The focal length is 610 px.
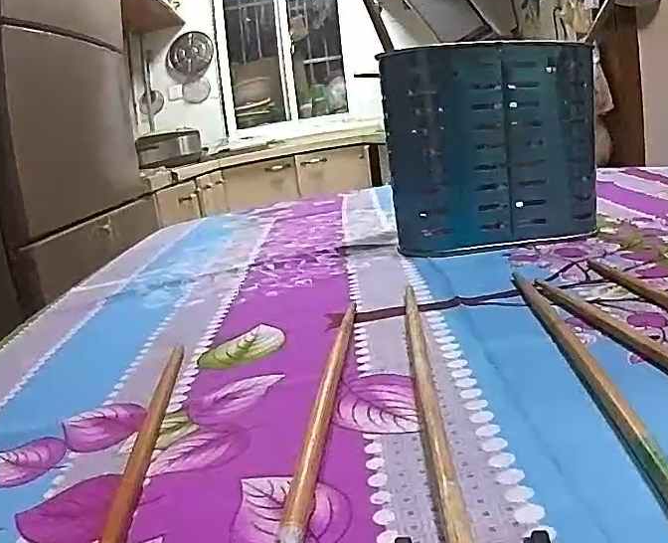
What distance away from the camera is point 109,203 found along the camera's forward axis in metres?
1.193

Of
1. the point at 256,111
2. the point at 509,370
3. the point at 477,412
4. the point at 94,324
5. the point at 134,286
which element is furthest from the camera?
the point at 256,111

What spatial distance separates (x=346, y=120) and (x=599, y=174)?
2955 mm

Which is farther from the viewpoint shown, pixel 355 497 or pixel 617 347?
pixel 617 347

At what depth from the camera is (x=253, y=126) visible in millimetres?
3710

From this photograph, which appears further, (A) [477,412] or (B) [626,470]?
(A) [477,412]

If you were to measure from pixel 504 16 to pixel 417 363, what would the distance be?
2481 millimetres

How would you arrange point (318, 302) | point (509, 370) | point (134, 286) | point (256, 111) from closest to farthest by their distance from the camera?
point (509, 370) < point (318, 302) < point (134, 286) < point (256, 111)

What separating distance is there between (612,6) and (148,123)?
2764 millimetres

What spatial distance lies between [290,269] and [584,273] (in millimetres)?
207

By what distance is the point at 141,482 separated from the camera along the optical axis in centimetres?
19.0

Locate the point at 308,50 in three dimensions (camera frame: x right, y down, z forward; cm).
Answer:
(-20.5, -137.3, 364.3)

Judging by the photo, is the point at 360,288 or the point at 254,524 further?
the point at 360,288

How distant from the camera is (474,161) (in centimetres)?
39.7

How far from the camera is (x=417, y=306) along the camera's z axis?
31.3 centimetres

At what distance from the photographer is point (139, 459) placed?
0.201m

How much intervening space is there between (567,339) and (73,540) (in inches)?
7.67

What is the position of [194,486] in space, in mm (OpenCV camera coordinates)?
(-46, 66, 183)

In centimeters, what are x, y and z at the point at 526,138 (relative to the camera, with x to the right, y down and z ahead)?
(12.4, -9.3, 39.2)

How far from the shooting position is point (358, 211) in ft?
2.150

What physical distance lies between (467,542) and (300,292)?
25.6 centimetres

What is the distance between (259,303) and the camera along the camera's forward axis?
369 mm

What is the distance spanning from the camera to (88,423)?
0.245 meters
